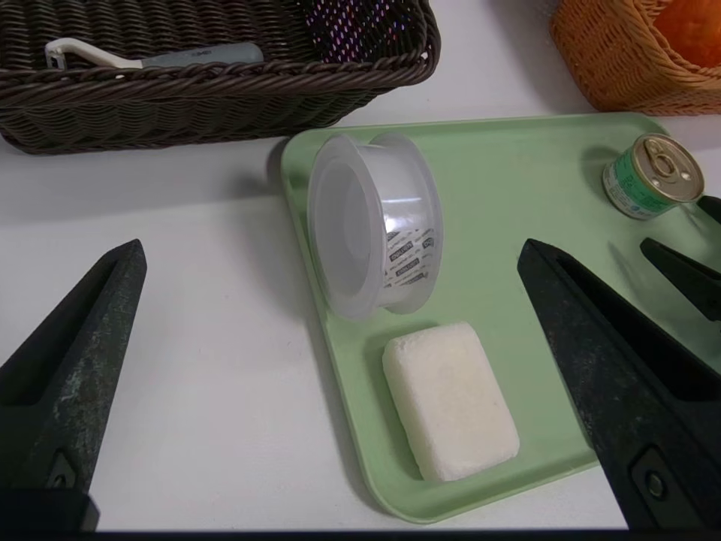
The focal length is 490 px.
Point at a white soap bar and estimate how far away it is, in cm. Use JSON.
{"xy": [444, 389], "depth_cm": 28.3}
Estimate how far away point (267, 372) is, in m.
0.296
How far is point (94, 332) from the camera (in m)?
0.087
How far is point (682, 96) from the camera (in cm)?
41.8
